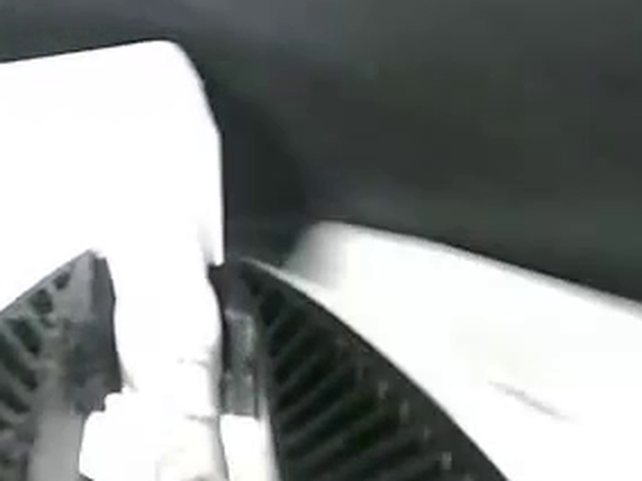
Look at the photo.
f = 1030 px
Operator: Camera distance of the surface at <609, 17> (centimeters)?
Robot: 11.4
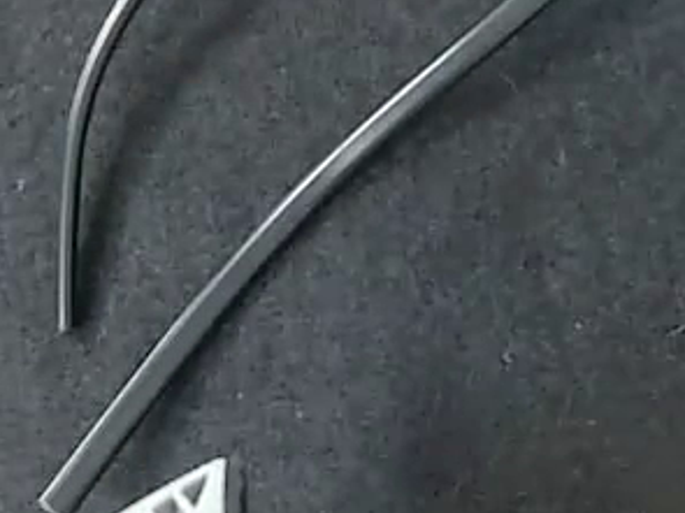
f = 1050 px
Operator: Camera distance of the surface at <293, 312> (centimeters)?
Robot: 16.6
